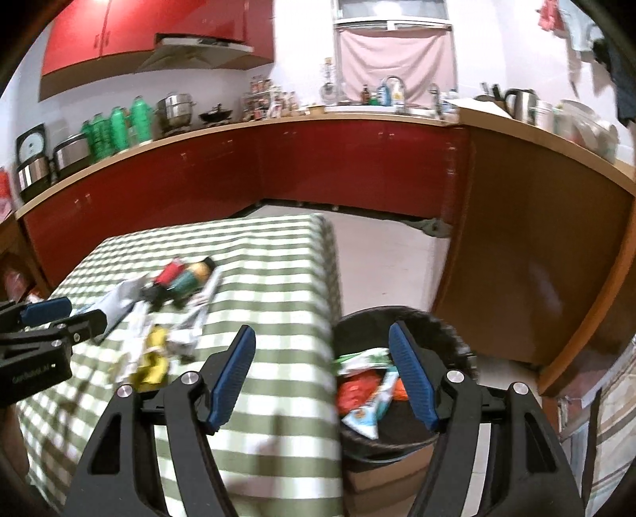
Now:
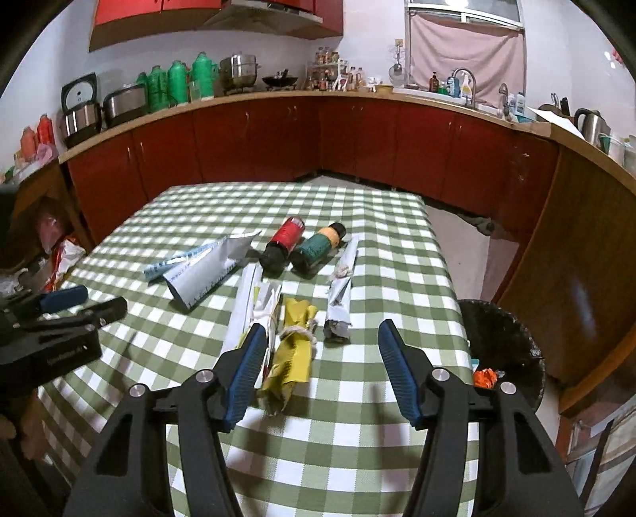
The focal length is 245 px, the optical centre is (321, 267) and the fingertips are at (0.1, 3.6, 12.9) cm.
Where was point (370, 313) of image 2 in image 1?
[218, 334]
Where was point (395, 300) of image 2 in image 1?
[243, 321]
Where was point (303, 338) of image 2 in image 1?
[160, 356]
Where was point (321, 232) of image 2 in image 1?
[189, 268]
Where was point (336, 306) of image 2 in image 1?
[183, 330]
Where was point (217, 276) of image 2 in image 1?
[117, 314]
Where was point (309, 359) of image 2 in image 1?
[162, 373]
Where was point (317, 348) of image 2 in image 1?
[172, 365]
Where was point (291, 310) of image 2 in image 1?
[153, 337]
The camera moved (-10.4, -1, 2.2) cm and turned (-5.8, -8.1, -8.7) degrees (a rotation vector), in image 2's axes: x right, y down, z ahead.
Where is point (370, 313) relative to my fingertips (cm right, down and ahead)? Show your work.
Same point in image 1: (218, 334)
Lens distortion: too large to triangulate
Estimated depth ~ 18.2 cm
Right of the camera = (x - centre x) * depth / focal length = (370 - 321) * 18.2 / 245 = 3.6 cm
Down from the camera = (y - centre y) * depth / focal length = (313 - 267) * 18.2 / 245 = 3.4 cm
Offset = (right, down, depth) - fingertips = (3.6, 3.4, 18.2) - (0.1, 3.6, 12.9) = (3.5, -0.2, 5.3) cm
Between the fingers? no
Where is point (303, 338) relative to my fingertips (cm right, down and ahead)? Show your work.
Same point in image 1: (160, 356)
Lens distortion: too large to triangulate
Estimated depth ~ 14.7 cm
Right of the camera ~ -1.2 cm
Down from the camera ~ 4.4 cm
Offset = (right, down, depth) - fingertips = (-1.2, 4.4, 14.7) - (0.1, 3.6, 12.9) = (-1.3, 0.8, 1.8) cm
Between the fingers? no
